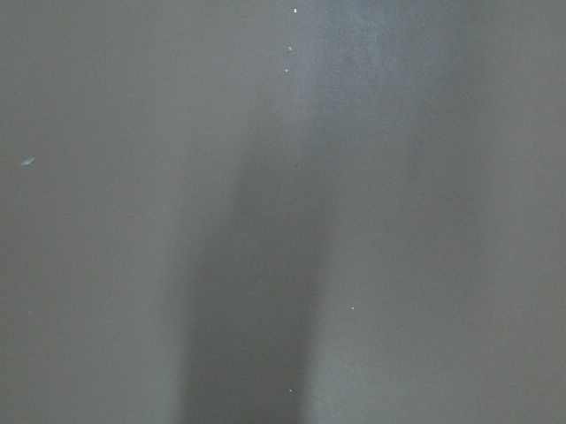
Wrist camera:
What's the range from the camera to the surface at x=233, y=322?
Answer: 30.9 cm.
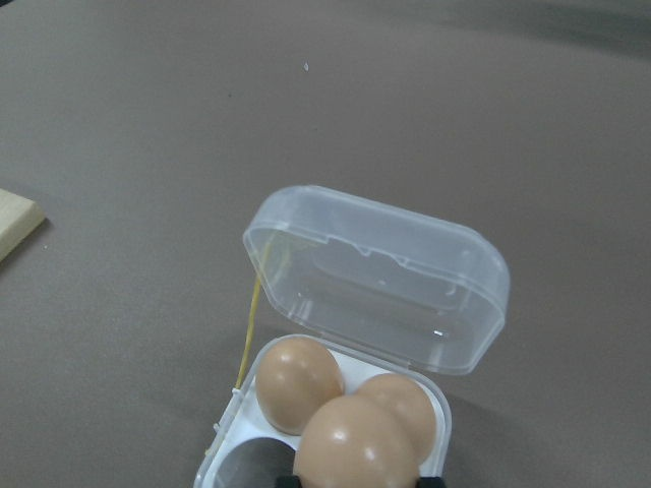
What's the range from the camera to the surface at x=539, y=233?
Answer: 34.3 cm.
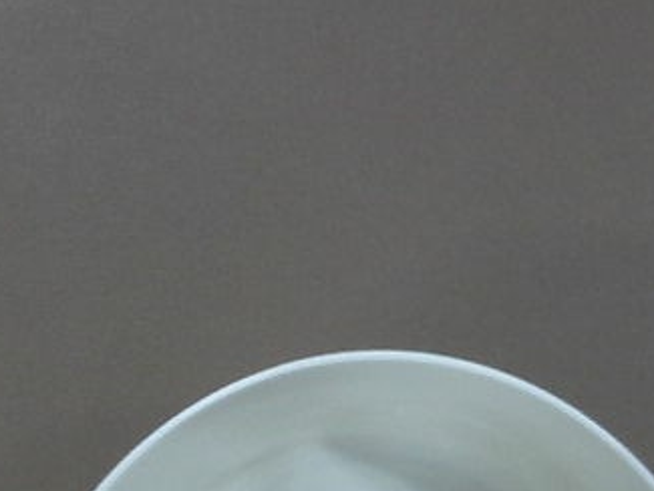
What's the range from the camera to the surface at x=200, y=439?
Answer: 16.3 cm.
